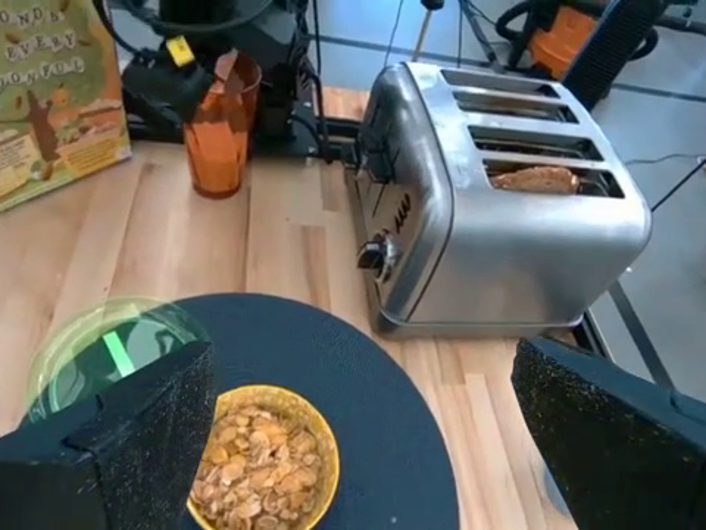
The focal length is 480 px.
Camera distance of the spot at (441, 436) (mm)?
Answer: 463 millimetres
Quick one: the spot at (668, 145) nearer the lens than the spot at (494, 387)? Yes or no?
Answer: No
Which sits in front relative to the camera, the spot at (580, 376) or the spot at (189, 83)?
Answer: The spot at (580, 376)
